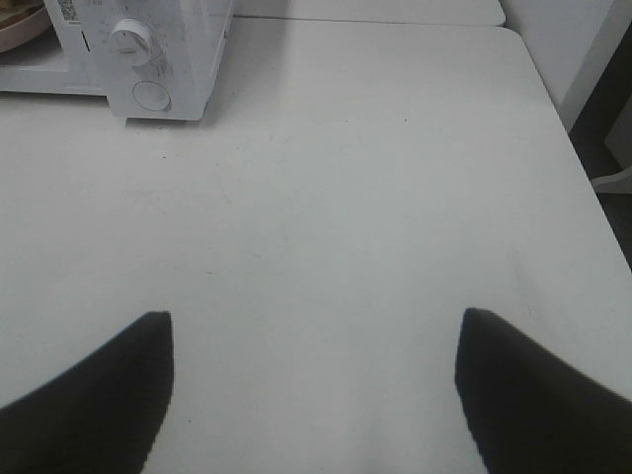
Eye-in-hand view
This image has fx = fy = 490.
Q: The round button at x=150, y=94 — left of the gripper or not? Answer yes or no.
A: Yes
Q: Does the microwave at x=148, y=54 sit on the left-hand side of the gripper in this picture? Answer yes or no.
A: Yes
Q: In the tool frame, what's the up-or-down component of the offset to the round button at x=150, y=94 from the tool axis?
A: 11 mm up.
Q: Should the gripper go up or down in the onboard camera view so it's aimed squarely at the microwave?
A: Move the hand up.
